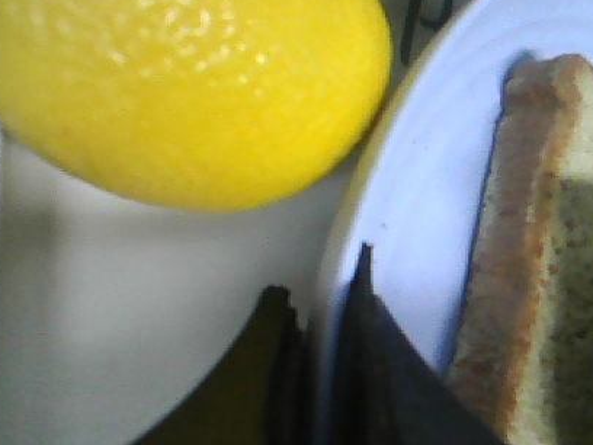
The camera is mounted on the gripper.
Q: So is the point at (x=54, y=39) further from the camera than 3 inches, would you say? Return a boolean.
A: True
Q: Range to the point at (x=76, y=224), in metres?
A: 0.142 metres
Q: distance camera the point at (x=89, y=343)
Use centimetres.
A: 14.2 centimetres
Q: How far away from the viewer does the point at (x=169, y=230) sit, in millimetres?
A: 152 millimetres
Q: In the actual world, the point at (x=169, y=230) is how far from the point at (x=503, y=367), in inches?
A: 3.1 inches
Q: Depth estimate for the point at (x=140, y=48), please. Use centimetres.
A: 9.7 centimetres
